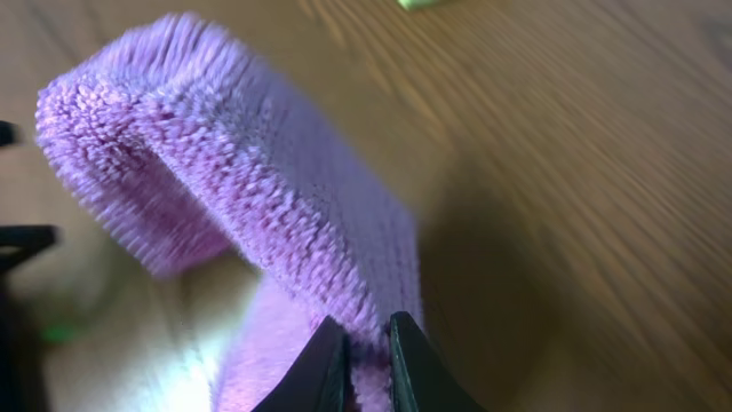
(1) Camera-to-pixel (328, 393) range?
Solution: The camera is 6.3 centimetres from pixel (328, 393).
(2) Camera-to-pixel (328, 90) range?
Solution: The camera is 35.8 centimetres from pixel (328, 90).
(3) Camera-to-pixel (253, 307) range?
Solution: The camera is 28.8 centimetres from pixel (253, 307).
